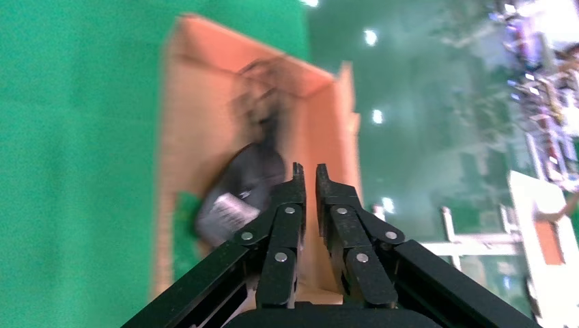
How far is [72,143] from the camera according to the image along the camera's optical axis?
0.199 metres

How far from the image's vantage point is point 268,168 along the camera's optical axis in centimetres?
29.1

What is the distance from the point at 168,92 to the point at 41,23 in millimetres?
91

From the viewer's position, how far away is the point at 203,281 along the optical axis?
0.262 ft

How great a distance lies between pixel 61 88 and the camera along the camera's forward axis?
0.657 feet

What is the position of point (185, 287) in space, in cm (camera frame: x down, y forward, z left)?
(3.2, 7.8, 2.8)

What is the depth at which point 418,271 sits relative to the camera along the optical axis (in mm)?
85

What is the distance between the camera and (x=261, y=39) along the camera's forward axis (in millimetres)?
338

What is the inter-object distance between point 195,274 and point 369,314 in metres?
0.047

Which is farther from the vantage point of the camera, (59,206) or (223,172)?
(223,172)

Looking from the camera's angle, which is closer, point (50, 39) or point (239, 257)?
point (239, 257)

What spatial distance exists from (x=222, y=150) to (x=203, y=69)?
7.9 cm

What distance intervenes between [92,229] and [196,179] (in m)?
0.084

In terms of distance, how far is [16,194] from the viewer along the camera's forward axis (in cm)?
17.5

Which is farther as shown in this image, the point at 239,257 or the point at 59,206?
the point at 59,206

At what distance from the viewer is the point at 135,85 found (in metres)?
0.236

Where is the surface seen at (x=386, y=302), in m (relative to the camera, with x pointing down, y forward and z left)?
(0.032, 0.070, -0.023)

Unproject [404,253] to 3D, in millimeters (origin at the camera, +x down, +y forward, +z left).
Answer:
(26, 91, -35)

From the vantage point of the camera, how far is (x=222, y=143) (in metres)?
0.279

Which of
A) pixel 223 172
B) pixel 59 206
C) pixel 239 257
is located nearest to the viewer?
pixel 239 257

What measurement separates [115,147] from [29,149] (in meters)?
0.047

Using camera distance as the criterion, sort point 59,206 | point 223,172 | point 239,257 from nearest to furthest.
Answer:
point 239,257
point 59,206
point 223,172

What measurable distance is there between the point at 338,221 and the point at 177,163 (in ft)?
0.596
